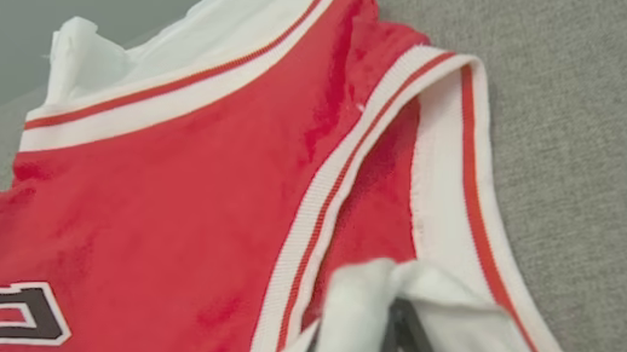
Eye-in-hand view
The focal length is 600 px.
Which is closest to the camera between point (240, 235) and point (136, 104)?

Point (240, 235) is closer.

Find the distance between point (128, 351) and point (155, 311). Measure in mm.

About 14 mm apart.

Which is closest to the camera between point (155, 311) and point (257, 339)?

Point (257, 339) is closer to the camera.

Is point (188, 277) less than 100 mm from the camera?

no

